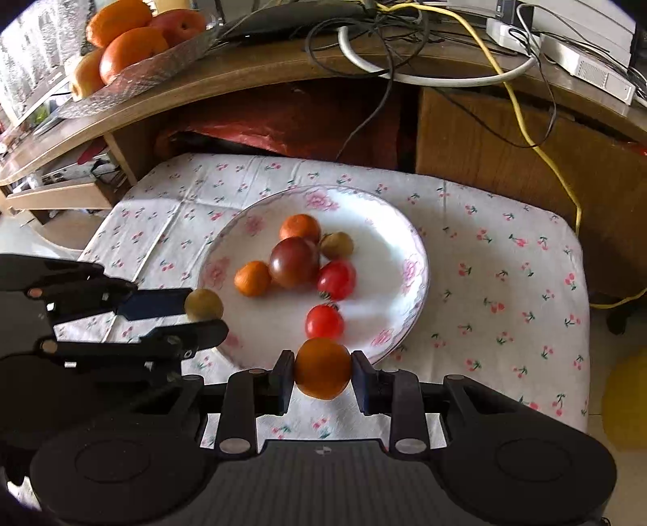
deeper object, the orange at 322,367 vs point 360,437	point 360,437
the cloth at 506,263 z-depth	23.5 centimetres
camera depth of point 460,119	22.6 centimetres
depth of point 503,333	20.5 centimetres
point 339,326 camera range	20.3 centimetres
point 188,291 camera depth	17.8 centimetres
the orange at 322,367 distance from the cloth at 506,263	20.3 centimetres
